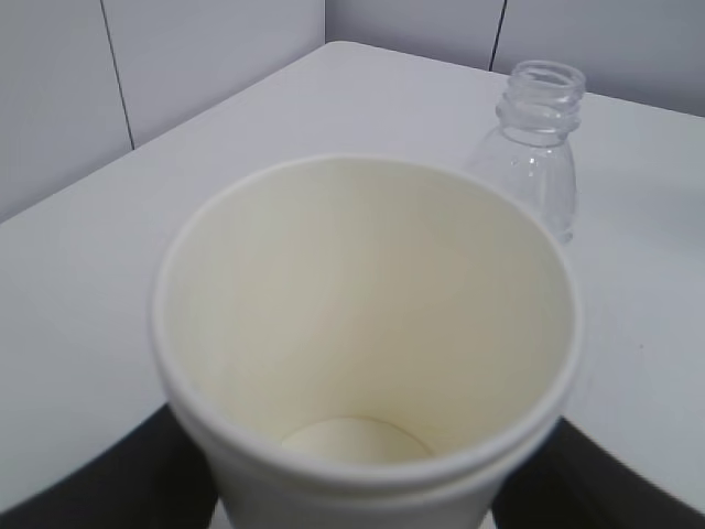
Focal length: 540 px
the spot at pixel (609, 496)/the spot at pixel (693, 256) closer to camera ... The spot at pixel (609, 496)
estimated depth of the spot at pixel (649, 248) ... 42.1 centimeters
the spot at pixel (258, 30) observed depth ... 63.0 centimeters
